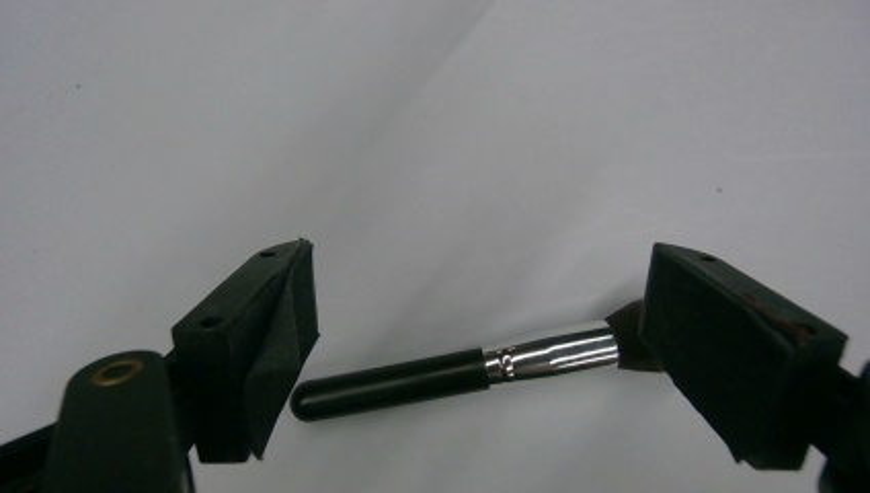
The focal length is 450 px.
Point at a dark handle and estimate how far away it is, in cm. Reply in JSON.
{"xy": [446, 374], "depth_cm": 17.4}
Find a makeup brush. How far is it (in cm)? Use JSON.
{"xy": [575, 348], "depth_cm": 17.1}
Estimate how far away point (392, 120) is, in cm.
20.4
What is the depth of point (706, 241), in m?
0.194
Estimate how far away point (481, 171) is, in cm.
20.0
